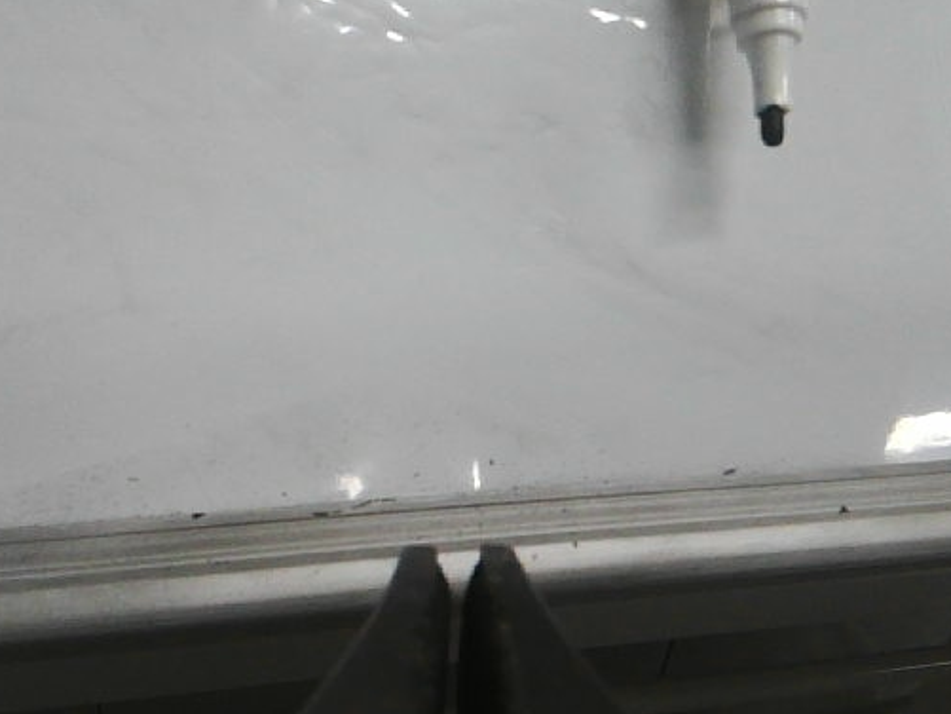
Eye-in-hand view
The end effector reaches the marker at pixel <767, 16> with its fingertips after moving 66 millimetres right, 68 millimetres up and 110 millimetres forward.
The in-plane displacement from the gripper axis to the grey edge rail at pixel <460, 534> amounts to 1 millimetre right and 28 millimetres down.
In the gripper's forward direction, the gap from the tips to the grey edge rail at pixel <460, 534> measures 63 millimetres.
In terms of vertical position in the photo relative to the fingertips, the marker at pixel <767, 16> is further up.
